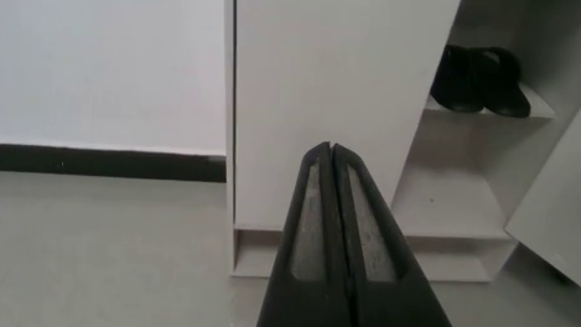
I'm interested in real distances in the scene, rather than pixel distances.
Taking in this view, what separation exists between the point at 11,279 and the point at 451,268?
771 millimetres

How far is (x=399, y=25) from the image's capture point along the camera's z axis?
0.43 m

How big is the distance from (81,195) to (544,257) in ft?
2.80

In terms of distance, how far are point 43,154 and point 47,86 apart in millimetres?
156

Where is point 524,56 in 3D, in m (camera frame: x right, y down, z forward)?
(0.395, -0.181, 0.677)

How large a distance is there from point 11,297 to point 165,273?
237mm

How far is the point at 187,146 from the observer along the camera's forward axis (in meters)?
0.83

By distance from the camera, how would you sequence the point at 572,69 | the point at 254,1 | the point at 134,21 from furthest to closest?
1. the point at 134,21
2. the point at 572,69
3. the point at 254,1

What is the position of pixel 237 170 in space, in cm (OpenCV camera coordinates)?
(-7.0, 0.9, 53.5)

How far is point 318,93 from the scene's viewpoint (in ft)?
1.56

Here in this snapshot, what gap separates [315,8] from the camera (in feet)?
1.35

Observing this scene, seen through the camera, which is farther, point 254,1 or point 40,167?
point 40,167

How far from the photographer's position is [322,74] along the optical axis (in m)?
0.46

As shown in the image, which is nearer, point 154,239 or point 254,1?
point 254,1

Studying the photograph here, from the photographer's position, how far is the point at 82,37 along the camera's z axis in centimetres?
69.8

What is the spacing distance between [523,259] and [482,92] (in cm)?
40.2

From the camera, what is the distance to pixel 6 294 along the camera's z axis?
65.4cm

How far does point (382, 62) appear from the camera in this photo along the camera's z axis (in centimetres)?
45.7

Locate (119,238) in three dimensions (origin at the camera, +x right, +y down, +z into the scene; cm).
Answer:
(-31.8, 14.0, 75.4)

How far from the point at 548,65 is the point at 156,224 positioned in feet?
2.39

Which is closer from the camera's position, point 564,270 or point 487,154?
point 564,270

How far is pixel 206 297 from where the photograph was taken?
0.68m

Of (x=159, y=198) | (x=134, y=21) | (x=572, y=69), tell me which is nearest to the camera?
(x=572, y=69)
